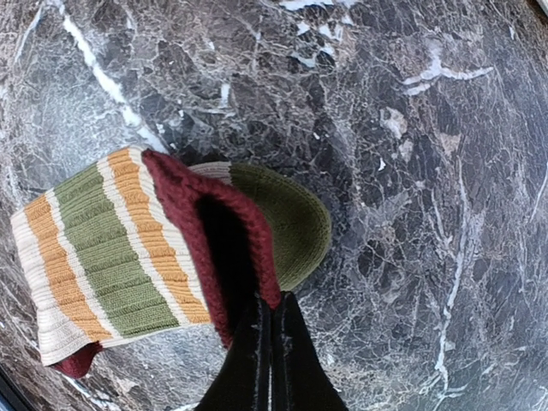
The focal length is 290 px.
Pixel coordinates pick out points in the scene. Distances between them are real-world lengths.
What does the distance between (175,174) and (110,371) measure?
0.15 m

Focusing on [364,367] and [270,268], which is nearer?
[270,268]

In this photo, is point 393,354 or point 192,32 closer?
point 192,32

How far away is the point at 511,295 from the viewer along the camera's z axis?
6.22 inches

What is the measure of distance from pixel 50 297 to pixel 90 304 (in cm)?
2.5

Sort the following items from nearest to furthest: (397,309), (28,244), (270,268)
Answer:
(270,268)
(28,244)
(397,309)

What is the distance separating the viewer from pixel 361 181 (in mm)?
136

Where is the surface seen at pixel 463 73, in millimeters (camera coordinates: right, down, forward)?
(110, -74, 126)

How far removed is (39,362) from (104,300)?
0.12 meters

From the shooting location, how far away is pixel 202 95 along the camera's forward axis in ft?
0.41

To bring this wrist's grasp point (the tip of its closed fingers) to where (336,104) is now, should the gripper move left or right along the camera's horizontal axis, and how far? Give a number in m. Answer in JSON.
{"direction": "right", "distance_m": 0.032}

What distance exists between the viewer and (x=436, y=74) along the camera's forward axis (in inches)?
4.97

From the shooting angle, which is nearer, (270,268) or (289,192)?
(270,268)

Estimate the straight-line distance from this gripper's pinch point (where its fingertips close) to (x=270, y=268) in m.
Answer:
0.01

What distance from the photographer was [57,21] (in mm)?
110

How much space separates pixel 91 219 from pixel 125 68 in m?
0.07

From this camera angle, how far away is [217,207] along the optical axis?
0.275 ft

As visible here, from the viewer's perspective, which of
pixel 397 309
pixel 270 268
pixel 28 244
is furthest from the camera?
pixel 397 309

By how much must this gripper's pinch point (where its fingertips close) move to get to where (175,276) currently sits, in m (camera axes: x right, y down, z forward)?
(-0.039, 0.000, 0.035)

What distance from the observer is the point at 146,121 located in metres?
0.12

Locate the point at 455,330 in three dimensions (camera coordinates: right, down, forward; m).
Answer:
(0.130, 0.085, 0.159)

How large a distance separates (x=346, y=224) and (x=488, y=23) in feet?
0.52

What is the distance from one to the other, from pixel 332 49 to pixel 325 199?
0.07 metres

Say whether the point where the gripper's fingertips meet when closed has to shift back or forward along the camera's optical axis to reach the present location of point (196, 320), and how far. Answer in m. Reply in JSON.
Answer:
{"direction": "forward", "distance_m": 0.042}

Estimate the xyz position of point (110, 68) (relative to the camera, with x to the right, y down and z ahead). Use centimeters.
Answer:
(-7.6, -6.7, 11.9)

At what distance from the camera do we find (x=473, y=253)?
0.485ft

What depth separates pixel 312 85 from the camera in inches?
4.95
